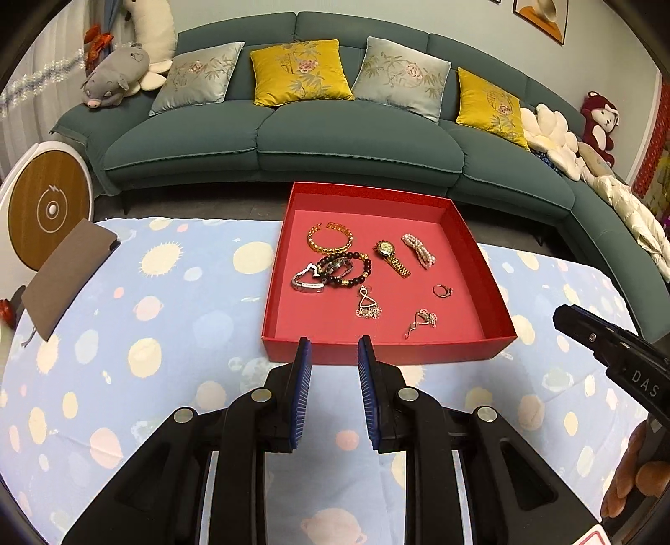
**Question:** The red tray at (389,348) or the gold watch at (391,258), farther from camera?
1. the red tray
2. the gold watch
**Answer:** 2.

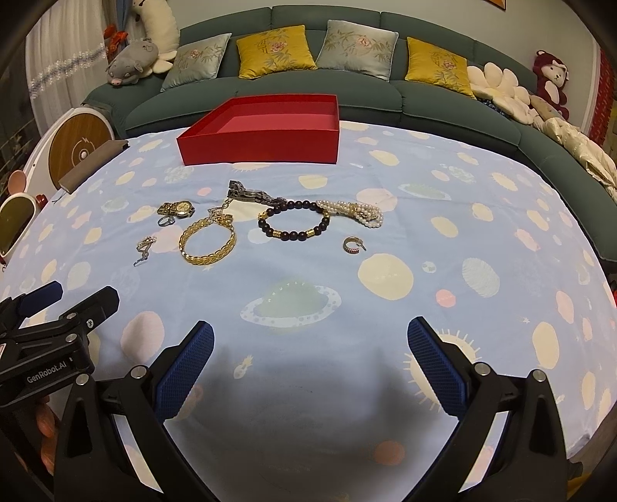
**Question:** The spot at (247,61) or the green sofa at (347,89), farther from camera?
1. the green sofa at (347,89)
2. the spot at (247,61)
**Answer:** 2.

